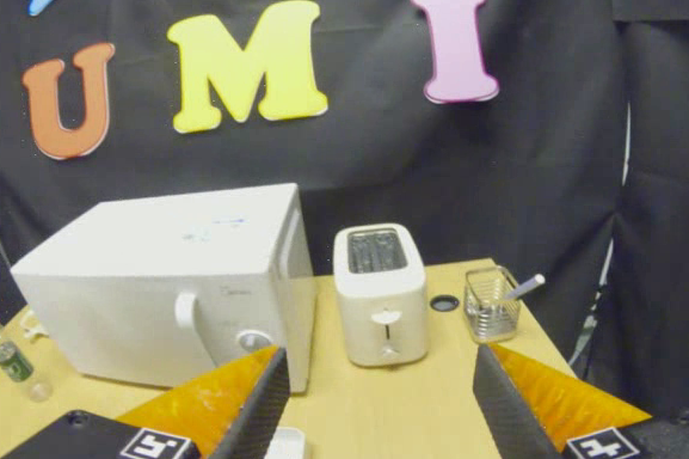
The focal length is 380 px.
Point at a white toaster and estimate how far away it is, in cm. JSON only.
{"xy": [377, 263], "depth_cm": 56.3}
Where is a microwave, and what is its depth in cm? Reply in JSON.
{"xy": [165, 283], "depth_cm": 38.5}
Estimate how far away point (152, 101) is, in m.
0.758
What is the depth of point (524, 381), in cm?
10.6
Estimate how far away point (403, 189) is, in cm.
86.5
